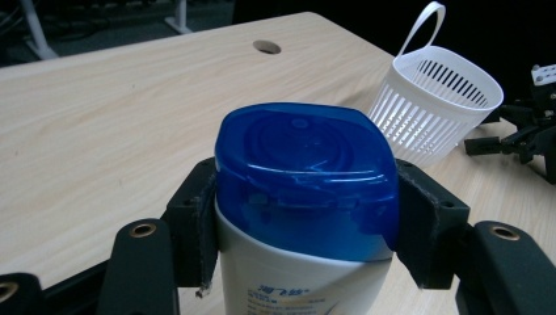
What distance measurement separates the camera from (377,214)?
0.074m

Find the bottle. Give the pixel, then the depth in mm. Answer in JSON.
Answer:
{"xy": [302, 261], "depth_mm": 73}

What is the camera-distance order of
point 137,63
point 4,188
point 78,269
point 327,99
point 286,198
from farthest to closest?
point 327,99 → point 137,63 → point 4,188 → point 78,269 → point 286,198

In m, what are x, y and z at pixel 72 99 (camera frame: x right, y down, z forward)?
(-0.217, -0.062, 0.298)

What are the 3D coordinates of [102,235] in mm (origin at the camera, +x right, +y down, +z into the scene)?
(-132, 59, 213)

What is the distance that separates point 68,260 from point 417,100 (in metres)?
0.331

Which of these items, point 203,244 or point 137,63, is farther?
point 137,63

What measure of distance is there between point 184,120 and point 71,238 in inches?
6.14

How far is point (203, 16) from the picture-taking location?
1993 mm

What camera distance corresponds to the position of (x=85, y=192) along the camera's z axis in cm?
23.3

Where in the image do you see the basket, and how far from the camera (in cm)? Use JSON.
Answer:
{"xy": [436, 99], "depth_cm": 27.9}

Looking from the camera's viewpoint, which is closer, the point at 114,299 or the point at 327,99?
the point at 114,299

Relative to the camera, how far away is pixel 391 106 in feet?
1.041

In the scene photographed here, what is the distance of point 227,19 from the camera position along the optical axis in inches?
80.69

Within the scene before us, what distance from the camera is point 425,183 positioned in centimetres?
8.2

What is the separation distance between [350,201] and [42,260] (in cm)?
22.5

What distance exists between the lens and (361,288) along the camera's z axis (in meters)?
0.082

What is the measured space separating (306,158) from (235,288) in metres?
0.047

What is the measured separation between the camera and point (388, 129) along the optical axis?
33.3 cm
